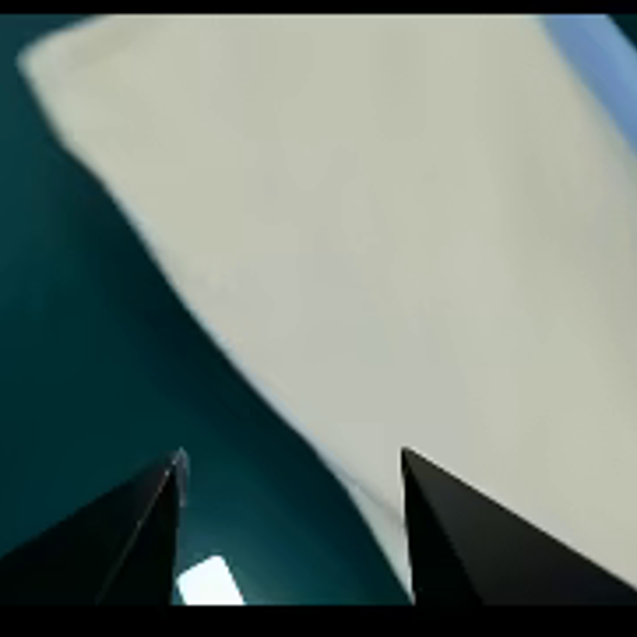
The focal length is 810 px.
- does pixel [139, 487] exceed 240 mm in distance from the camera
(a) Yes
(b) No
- (b)
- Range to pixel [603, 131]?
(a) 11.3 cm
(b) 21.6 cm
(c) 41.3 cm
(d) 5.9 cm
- (c)
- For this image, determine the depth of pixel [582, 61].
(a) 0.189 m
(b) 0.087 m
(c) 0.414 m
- (c)
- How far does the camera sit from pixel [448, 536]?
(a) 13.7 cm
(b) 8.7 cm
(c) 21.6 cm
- (a)
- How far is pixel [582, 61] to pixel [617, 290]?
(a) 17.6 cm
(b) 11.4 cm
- (b)
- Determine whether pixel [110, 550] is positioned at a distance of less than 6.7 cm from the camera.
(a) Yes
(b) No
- (b)
